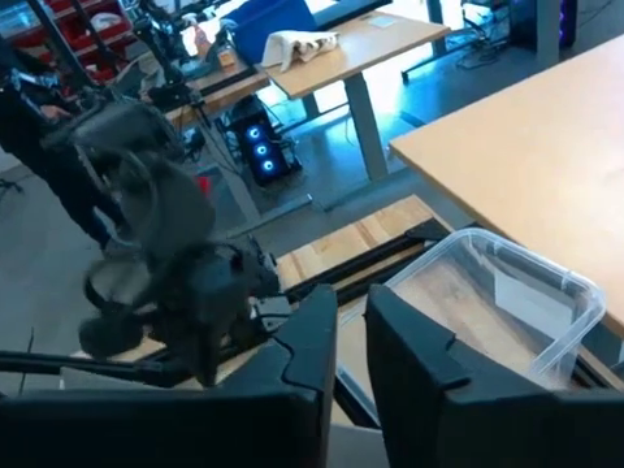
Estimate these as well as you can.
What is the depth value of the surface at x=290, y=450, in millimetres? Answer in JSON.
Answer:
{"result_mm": 37}
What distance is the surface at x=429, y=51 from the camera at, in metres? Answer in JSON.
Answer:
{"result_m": 3.730}
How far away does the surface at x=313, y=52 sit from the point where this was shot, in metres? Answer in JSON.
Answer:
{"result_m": 2.041}
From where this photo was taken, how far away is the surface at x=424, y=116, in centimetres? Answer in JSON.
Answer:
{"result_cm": 300.6}
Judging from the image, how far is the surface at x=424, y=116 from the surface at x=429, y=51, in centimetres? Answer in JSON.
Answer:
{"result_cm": 109.6}
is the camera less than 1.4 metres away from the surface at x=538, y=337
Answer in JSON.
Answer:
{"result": true}
